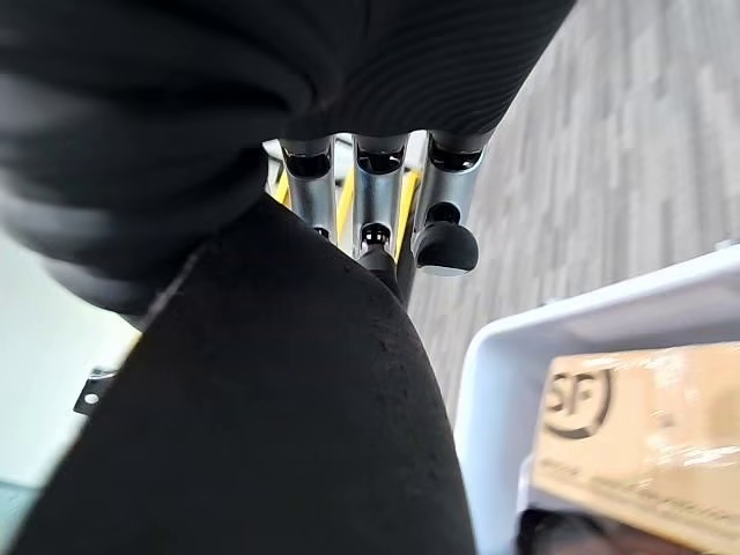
From the camera, the spot at pixel column 476, row 161 is more distant than the spot at pixel column 257, row 294 by 6.1 centimetres.
From the camera, the spot at pixel column 392, row 360 is more distant than the spot at pixel column 126, row 412 by 2.2 centimetres.
From the viewpoint of this photo, the spot at pixel column 211, row 112 is 4.8 centimetres away.
Going straight from the spot at pixel column 392, row 360 to the spot at pixel column 476, row 161 covers 8.8 centimetres.
Measured from the camera, the spot at pixel column 89, row 283 is 6.0 centimetres away.
From the lens, the spot at pixel column 80, row 237 is about 5.4 centimetres away.
